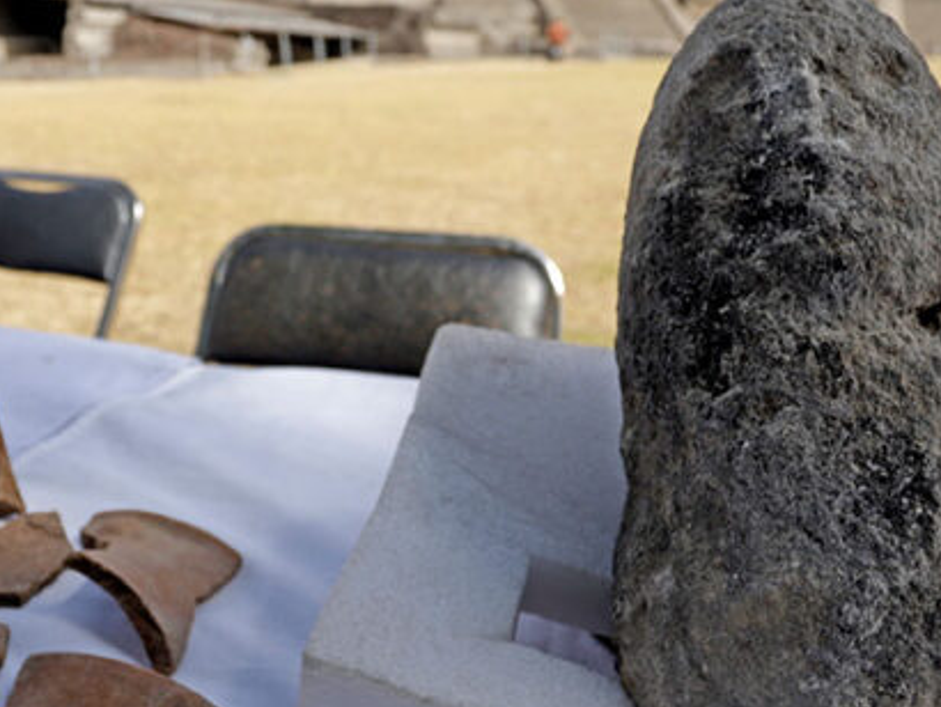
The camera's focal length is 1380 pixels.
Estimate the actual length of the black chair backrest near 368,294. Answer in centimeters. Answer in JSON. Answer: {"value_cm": 44}
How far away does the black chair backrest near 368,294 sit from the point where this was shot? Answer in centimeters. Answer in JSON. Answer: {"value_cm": 171}
